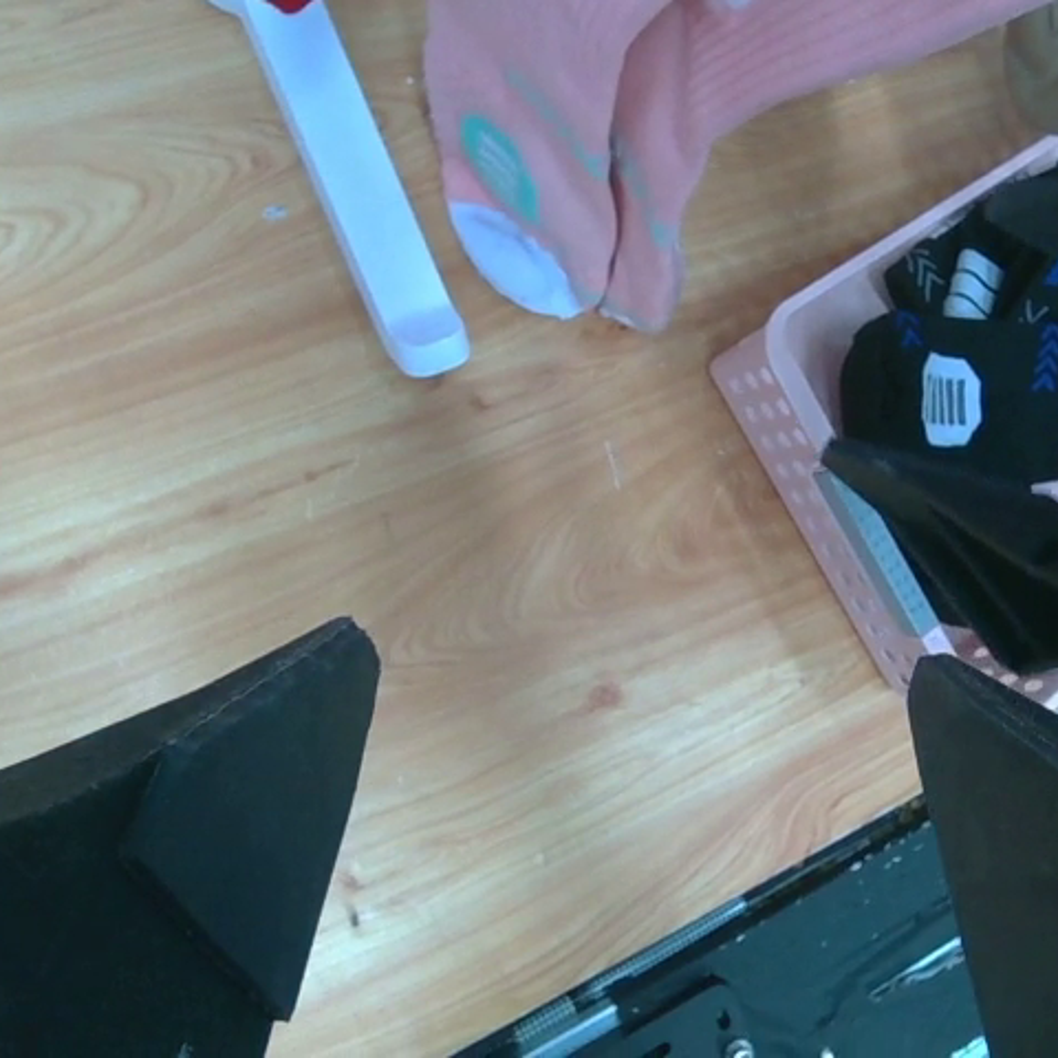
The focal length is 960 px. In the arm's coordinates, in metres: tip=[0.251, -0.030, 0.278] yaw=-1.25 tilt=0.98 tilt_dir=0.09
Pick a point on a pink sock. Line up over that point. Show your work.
Pink sock: at (726, 56)
Where the gripper would land: (431, 617)
Gap right in the picture ≈ 0.047 m
Gap up in the picture ≈ 0.148 m
Picture right, in the arm's axes = (cos(yaw), sin(yaw)) = (cos(-1.25), sin(-1.25)) = (0.315, -0.949)
Picture up, in the arm's axes = (-sin(yaw), cos(yaw)) = (0.949, 0.315)
Move = gap right × picture right + gap up × picture up = 0.047 × (0.315, -0.949) + 0.148 × (0.949, 0.315) = (0.155, 0.002) m
Goal = tip + move = (0.251, -0.030) + (0.155, 0.002) = (0.406, -0.028) m
Distance to move = √(0.155² + 0.002²) = 0.155 m
Already lined up (within 0.02 m)? 0.155 ≥ 0.02, so no
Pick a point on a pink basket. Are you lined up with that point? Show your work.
Pink basket: at (779, 373)
Where the gripper would land: (431, 617)
Gap right in the picture ≈ 0.119 m
Gap up in the picture ≈ 0.098 m
Picture right, in the arm's axes = (cos(yaw), sin(yaw)) = (cos(-1.25), sin(-1.25)) = (0.315, -0.949)
Picture up, in the arm's axes = (-sin(yaw), cos(yaw)) = (0.949, 0.315)
Move = gap right × picture right + gap up × picture up = 0.119 × (0.315, -0.949) + 0.098 × (0.949, 0.315) = (0.130, -0.082) m
Goal = tip + move = (0.251, -0.030) + (0.130, -0.082) = (0.381, -0.112) m
Distance to move = √(0.130² + (-0.082)²) = 0.154 m
Lined up (within 0.02 m)? 0.154 ≥ 0.02, so no
